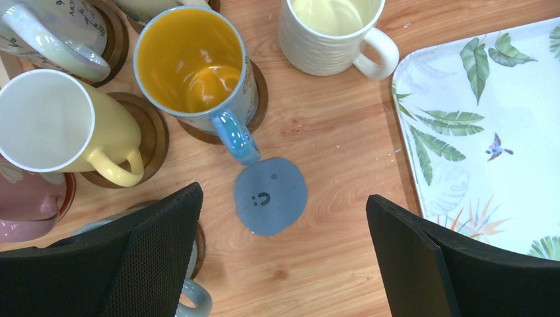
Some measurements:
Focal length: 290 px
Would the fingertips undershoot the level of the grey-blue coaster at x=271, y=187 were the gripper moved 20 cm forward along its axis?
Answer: No.
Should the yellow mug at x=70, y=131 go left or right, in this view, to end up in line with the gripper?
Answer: Right.
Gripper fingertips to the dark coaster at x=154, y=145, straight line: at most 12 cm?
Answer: No.
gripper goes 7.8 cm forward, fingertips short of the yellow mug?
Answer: Yes.
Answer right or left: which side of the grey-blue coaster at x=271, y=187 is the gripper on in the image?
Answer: Right.
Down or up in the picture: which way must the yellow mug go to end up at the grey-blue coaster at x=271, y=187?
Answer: Down.
